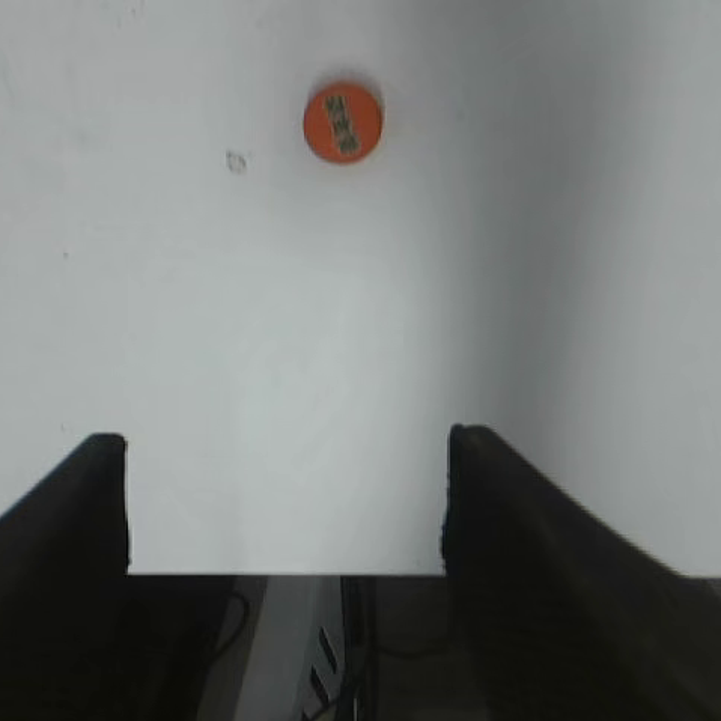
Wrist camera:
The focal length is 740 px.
which direction should the robot hand go, and how much, to face the orange cap straight on
Use m. Reply in plain English.
The horizontal and vertical correction to target the orange cap is 0.023 m right and 0.036 m up.
0.1 m forward along the gripper axis — would that still leave it short of the orange cap? (Y/N)
Y
